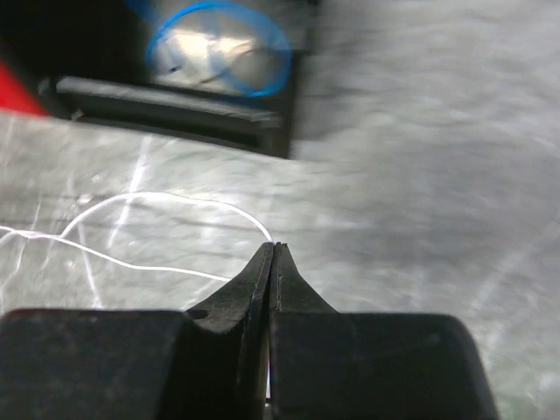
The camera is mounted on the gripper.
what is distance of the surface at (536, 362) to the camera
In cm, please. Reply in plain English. The surface at (536, 362) is at a depth of 21.2cm.
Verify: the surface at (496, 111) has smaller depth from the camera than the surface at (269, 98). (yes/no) no
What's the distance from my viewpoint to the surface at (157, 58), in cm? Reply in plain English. The surface at (157, 58) sits 18.2cm from the camera.
